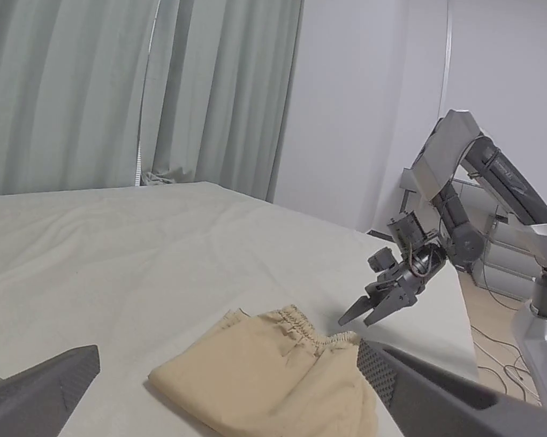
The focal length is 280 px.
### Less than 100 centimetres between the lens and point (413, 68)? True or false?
false

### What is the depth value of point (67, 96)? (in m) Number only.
0.881

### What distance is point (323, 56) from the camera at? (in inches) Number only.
82.5

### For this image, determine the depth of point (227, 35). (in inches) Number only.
59.8

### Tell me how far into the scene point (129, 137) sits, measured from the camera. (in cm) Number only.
121.4

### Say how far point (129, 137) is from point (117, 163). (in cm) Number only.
14.7

